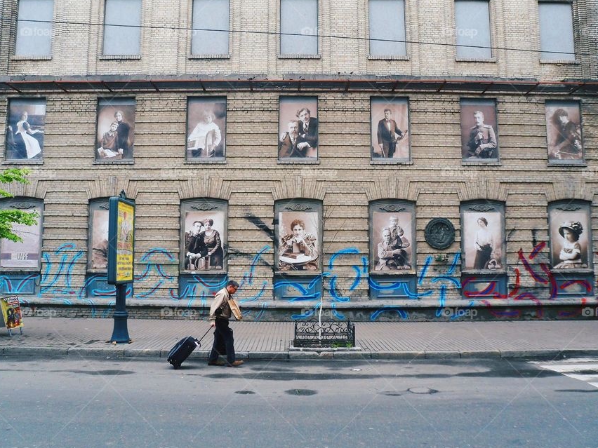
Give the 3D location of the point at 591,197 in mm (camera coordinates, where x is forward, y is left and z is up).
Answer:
(16425, -9737, 889)

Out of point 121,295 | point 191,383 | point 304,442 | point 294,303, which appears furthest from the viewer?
point 294,303

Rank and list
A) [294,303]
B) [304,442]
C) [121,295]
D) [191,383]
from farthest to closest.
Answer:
[294,303], [121,295], [191,383], [304,442]

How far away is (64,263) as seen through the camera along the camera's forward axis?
16.3 metres

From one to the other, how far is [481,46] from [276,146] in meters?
7.90

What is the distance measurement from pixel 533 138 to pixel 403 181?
15.5 ft

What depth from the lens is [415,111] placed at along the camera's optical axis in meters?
16.5

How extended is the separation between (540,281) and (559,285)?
0.68 metres

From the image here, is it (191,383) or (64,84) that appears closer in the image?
(191,383)

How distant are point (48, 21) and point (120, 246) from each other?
9992mm

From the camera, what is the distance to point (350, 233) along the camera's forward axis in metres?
16.1

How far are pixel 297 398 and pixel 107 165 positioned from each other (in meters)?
11.9

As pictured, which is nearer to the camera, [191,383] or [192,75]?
[191,383]

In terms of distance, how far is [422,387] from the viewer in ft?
27.3

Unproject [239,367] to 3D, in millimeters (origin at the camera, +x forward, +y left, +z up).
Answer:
(10045, 1187, -2870)

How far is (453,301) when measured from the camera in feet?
52.0

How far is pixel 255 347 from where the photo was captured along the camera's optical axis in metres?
11.4

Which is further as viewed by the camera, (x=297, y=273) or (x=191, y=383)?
(x=297, y=273)

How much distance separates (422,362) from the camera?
10607mm

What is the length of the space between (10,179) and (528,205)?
50.2ft

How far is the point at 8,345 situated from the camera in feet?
37.2

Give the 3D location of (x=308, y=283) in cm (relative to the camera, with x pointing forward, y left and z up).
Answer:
(1599, -31, -191)

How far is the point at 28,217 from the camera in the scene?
506 inches
